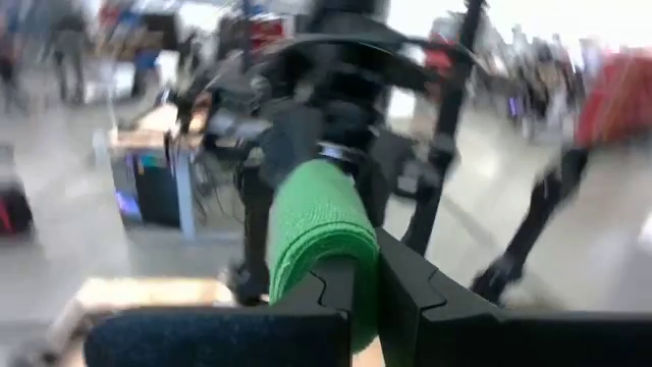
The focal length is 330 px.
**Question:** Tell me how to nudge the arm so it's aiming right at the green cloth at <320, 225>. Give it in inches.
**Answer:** 0.5 in to the left and 0.6 in up.

